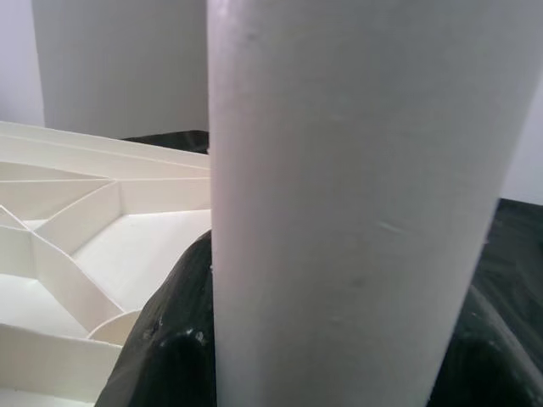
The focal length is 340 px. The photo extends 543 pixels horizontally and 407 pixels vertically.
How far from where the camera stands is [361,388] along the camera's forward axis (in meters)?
0.055

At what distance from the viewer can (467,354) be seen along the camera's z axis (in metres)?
0.057

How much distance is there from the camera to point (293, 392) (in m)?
0.056

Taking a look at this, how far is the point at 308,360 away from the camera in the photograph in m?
0.054

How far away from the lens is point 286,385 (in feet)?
0.183

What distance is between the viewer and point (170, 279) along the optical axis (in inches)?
2.73

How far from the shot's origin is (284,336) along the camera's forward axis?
5.4cm

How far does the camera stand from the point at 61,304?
0.210m

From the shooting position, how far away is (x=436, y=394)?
2.35 inches

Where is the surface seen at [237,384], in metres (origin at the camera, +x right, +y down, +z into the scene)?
(-0.006, 0.032, 0.059)

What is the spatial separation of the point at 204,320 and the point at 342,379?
0.081 feet

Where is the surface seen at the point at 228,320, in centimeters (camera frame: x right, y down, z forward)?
(-0.7, 2.0, 5.7)

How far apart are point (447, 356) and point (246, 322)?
0.115ft

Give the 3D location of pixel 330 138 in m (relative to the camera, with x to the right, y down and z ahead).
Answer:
(0.008, -0.009, 0.048)
